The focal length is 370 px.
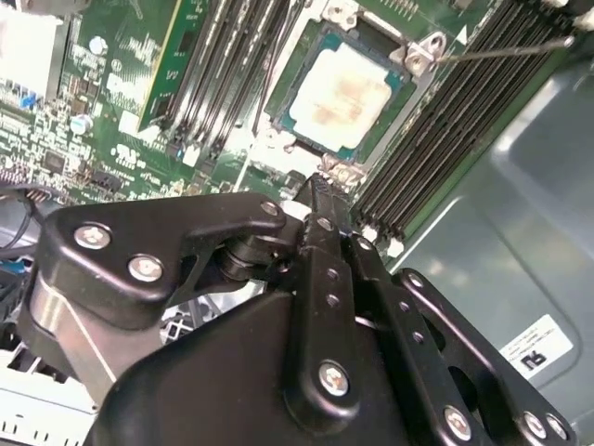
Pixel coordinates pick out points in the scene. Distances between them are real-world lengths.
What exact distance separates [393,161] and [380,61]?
5.7 cm

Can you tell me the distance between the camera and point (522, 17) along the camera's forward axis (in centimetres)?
17.3

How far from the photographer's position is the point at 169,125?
20.1cm

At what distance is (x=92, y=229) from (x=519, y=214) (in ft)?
0.59

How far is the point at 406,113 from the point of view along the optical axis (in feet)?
0.66

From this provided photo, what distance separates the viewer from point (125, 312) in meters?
0.07

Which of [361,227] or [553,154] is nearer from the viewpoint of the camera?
[553,154]

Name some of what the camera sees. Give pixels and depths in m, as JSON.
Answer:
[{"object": "thin locking lever", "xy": [501, 51], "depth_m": 0.181}, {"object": "cpu", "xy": [343, 88], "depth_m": 0.187}]

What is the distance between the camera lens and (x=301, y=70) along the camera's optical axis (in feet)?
0.61

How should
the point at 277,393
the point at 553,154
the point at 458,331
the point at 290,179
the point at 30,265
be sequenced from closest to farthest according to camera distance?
the point at 277,393 < the point at 458,331 < the point at 553,154 < the point at 290,179 < the point at 30,265

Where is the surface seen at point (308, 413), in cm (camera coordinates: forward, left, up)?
(5.7, -0.2, -3.0)

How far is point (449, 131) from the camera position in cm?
20.5

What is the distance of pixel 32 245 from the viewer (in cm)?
23.1

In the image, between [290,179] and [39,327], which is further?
[290,179]

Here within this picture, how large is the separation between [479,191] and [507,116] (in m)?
0.04

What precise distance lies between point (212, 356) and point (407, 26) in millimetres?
178

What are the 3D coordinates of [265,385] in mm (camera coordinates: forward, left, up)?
(62, 5, -28)

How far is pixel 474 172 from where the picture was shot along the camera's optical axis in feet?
0.71
